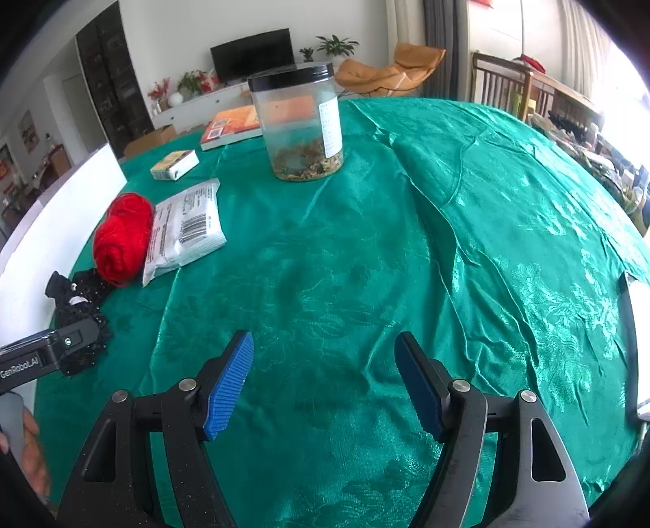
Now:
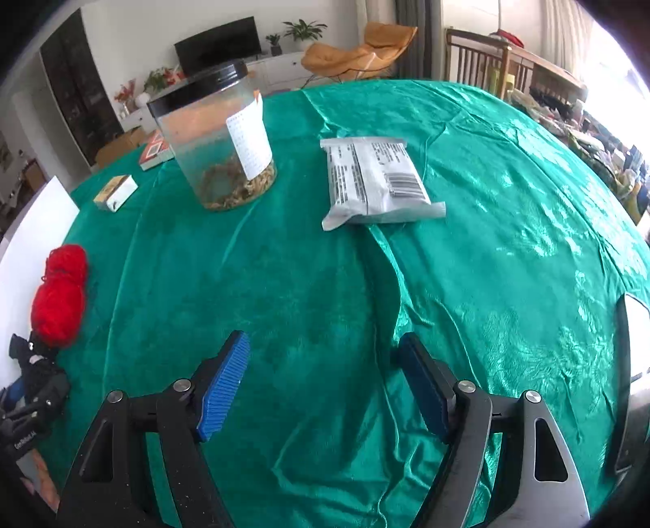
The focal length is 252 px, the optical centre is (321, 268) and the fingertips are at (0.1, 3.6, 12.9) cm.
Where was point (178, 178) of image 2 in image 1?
[243, 157]
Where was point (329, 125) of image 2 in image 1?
[381, 129]
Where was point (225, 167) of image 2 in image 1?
[303, 147]
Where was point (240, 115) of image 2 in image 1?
[328, 104]
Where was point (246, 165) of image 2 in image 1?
[327, 145]
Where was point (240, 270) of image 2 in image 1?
[324, 221]
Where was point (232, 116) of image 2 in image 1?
[323, 103]
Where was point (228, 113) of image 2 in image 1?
[320, 101]
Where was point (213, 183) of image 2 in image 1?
[287, 160]
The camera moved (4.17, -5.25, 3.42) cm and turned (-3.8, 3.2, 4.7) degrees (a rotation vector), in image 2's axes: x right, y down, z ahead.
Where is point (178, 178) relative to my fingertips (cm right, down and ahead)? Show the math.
In image 1: (243, 157)
Lens distortion: too large to triangulate
Depth by eye: about 25.7 cm
Right of the camera: about -17.5 cm
Down from the camera: about -11.0 cm
Offset = (right, down, depth) - fingertips = (-17.5, -11.0, 25.7) - (0.1, 3.6, 12.9) = (-17.6, -14.6, 12.8) cm
Between the fingers? no
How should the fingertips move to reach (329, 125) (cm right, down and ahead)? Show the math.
In image 1: (381, 129)
Lens distortion: too large to triangulate
Depth by eye: about 27.4 cm
Right of the camera: about 1.0 cm
Down from the camera: about -17.6 cm
Offset = (right, down, depth) - fingertips = (1.0, -17.6, 27.4) - (0.1, 3.6, 12.9) = (0.9, -21.2, 14.5) cm
Between the fingers? no
